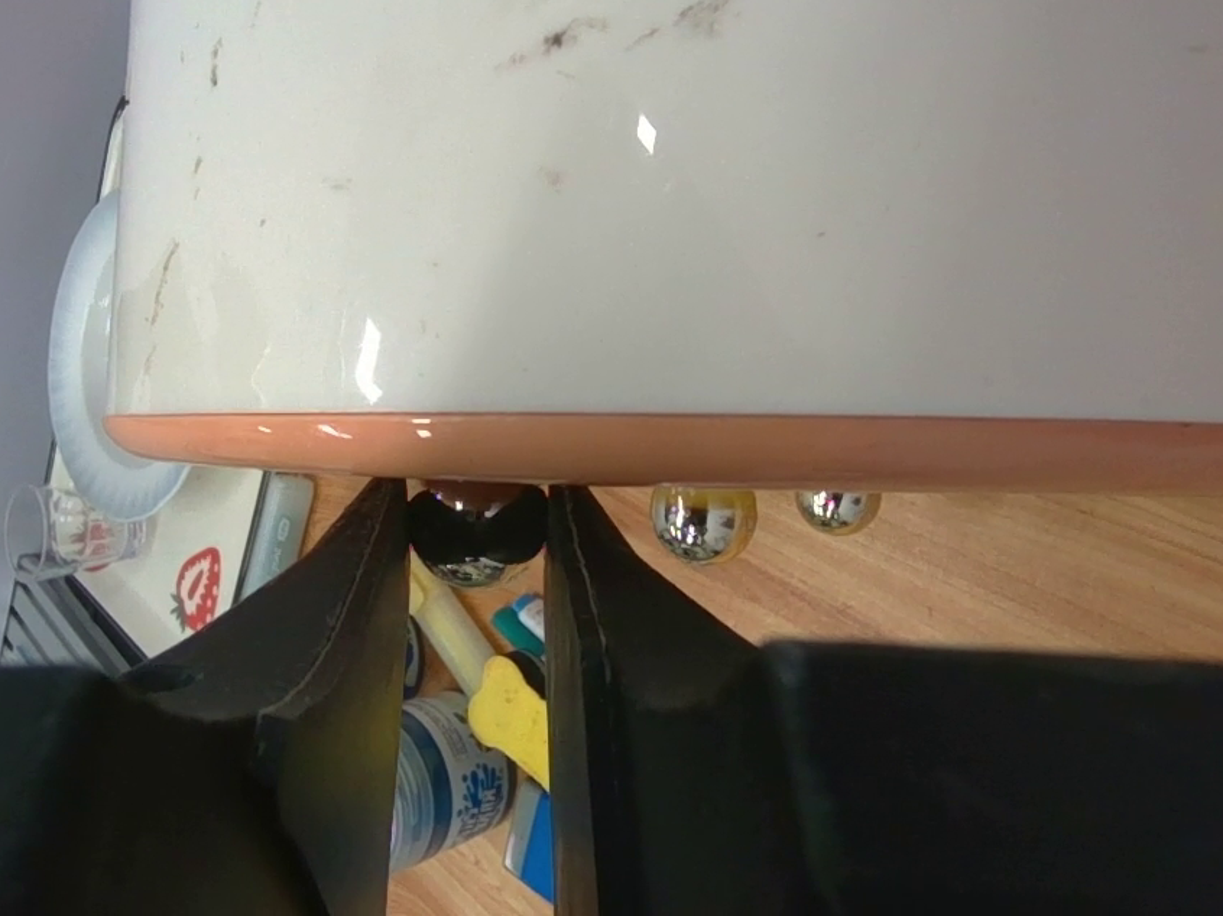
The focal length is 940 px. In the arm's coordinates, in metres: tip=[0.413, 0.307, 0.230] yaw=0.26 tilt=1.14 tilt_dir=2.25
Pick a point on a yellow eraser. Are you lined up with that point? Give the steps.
Yellow eraser: pixel (506, 715)
Where the gripper would land if lowered straight down: (468, 499)
Offset right in the image ≈ -0.148 m, after correcting for the viewing angle (in raw pixels, the point is right of the landing spot)
Offset up in the image ≈ -0.090 m
Image right, in the arm's axes = (cos(yaw), sin(yaw)) = (cos(0.26), sin(0.26)) = (0.966, 0.257)
Image up, in the arm's axes = (-sin(yaw), cos(yaw)) = (-0.257, 0.966)
Move = offset right * image right + offset up * image up = -0.148 * (0.966, 0.257) + (-0.090) * (-0.257, 0.966) = (-0.120, -0.125) m
New position = tip + move = (0.413, 0.307) + (-0.120, -0.125) = (0.293, 0.182) m
Distance to move = sqrt((-0.120)^2 + (-0.125)^2) = 0.173 m
Lined up (within 0.02 m)? 0.173 >= 0.02, so no
